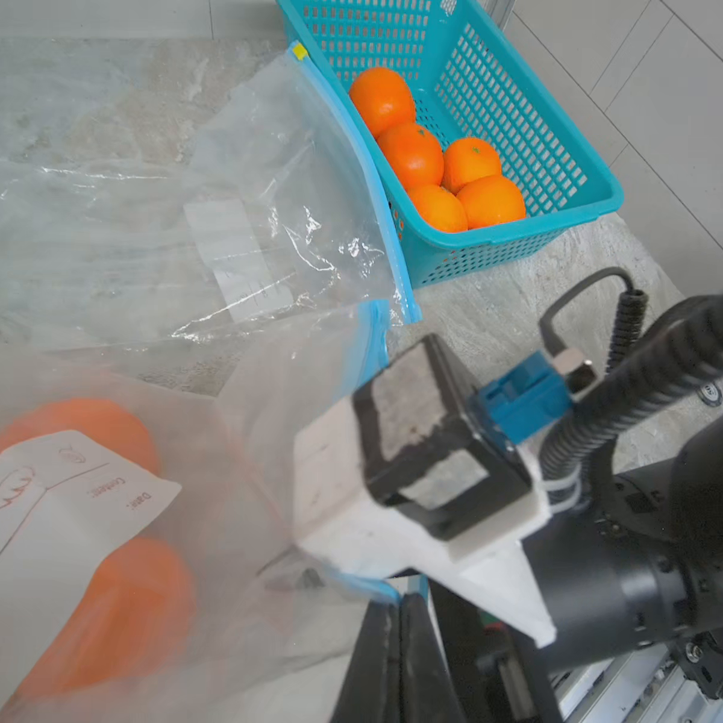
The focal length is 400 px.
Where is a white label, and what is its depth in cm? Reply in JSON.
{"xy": [219, 224], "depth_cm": 36.2}
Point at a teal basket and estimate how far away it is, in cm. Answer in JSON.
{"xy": [480, 96], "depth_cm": 50.0}
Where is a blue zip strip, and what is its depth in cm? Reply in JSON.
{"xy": [388, 219], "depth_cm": 30.0}
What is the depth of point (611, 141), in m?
0.61
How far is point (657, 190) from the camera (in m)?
0.58
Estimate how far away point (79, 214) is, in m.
0.33
